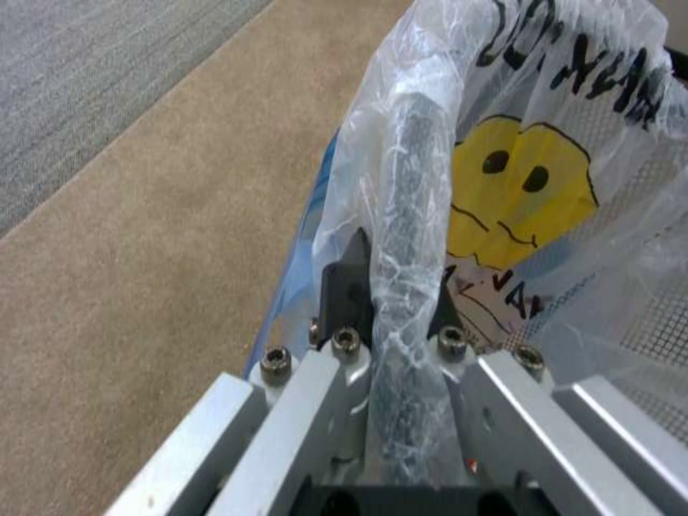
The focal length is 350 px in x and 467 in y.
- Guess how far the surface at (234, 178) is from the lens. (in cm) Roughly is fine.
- 57 centimeters
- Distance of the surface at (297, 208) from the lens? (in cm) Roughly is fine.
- 55 centimeters
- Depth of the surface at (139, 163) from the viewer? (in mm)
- 556 millimeters
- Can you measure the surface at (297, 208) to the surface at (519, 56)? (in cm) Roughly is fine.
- 42 centimeters
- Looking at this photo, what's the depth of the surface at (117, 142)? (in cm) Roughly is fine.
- 57 centimeters
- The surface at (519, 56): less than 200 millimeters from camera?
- yes
